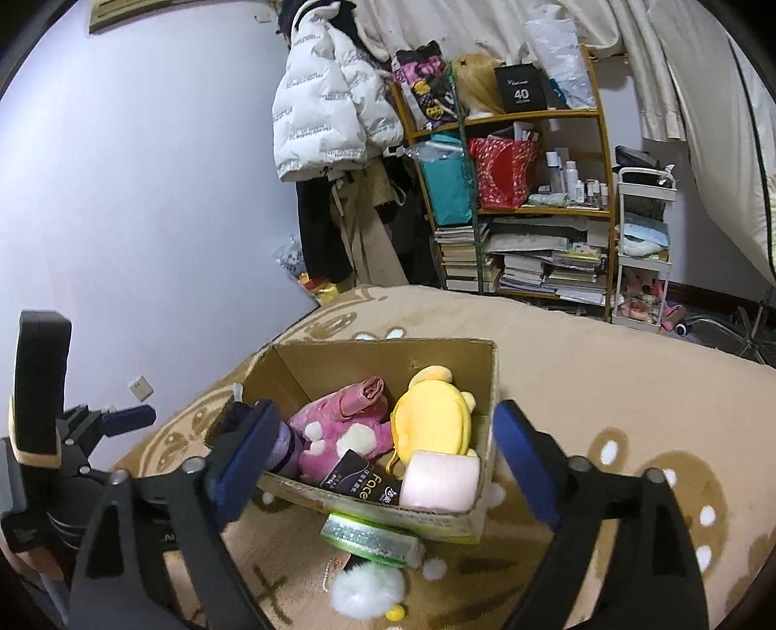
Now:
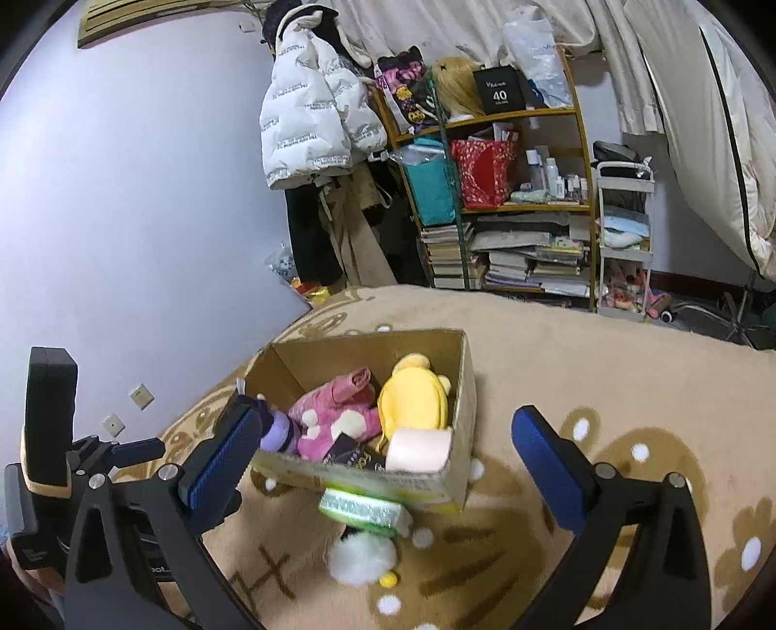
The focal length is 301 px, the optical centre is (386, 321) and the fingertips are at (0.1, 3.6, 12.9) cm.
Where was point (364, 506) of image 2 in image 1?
[373, 537]
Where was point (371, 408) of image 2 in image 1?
[382, 423]
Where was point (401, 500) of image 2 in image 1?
[416, 532]
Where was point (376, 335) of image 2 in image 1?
[392, 342]
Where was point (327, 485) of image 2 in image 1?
[331, 511]
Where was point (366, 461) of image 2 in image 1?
[376, 483]
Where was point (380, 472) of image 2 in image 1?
[396, 507]
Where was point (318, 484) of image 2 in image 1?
[321, 507]
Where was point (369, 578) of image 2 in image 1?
[374, 613]
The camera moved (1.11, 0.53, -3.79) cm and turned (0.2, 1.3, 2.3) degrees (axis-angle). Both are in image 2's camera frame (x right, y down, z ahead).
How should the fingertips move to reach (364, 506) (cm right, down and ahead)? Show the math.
Match in image 1: (373, 537)
Lens distortion: too large to triangulate
Estimated depth ≈ 21.8 cm
Right of the camera ≈ -1.8 cm
Down from the camera ≈ 15.6 cm
From the fingertips = (right, down, depth) - fingertips = (-1.8, 15.6, 21.8) - (0.1, 3.6, 12.9) = (-1.9, 12.0, 8.9) cm
Between the fingers? no
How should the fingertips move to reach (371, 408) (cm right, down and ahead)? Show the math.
Match in image 1: (382, 423)
Lens distortion: small
With the camera's turn undone = (382, 423) rotated by (-0.2, -1.3, -2.3) degrees = (379, 424)
Shift in y = 424 - 408 = 16 px
Pixels from centre = 424 - 321 = 103 px
Depth = (focal length × move down - pixels from centre × move ahead) / shift = (301 × 0.53 - 103 × (-3.79)) / 16 = (159.53 - (-390.37)) / 16 = 549.9 / 16 = 34.4 cm
Right of the camera ≈ -1.8 cm
Down from the camera ≈ 10.3 cm
From the fingertips = (right, down, depth) - fingertips = (-1.8, 10.3, 34.4) - (0.1, 3.6, 12.9) = (-1.9, 6.7, 21.5) cm
Between the fingers? no
